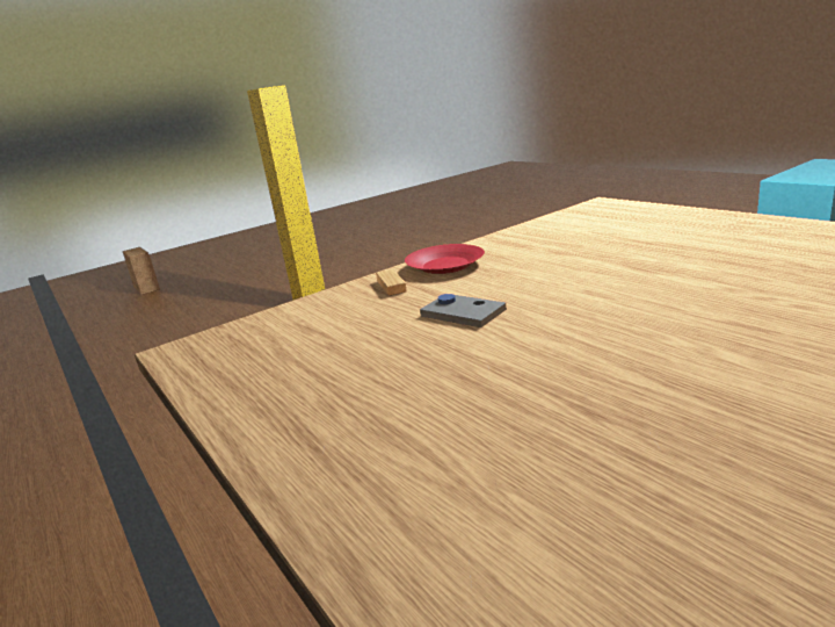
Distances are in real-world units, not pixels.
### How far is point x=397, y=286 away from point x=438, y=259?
7.1 inches

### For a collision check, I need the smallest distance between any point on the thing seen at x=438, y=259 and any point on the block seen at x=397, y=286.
1.1 inches

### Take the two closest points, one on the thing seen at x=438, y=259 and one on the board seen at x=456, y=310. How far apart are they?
4.2 inches

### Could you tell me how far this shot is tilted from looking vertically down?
68°

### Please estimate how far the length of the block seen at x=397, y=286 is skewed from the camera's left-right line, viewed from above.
73°

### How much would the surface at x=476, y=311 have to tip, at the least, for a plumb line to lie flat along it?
88°

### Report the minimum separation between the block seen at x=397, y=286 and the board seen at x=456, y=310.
3.6 inches

